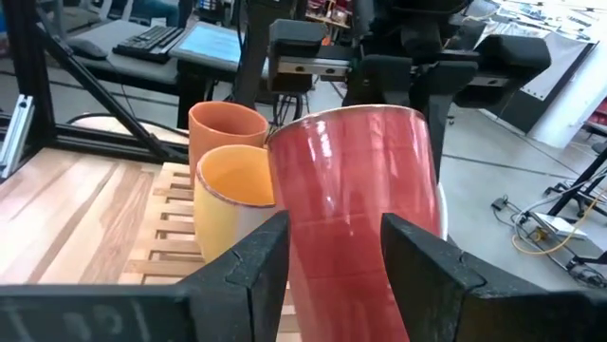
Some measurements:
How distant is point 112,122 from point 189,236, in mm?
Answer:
~566 mm
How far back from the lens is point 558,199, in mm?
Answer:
~3010 mm
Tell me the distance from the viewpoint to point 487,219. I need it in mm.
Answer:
~2742 mm
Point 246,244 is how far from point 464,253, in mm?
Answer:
~54 mm
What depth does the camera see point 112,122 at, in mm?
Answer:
~725 mm
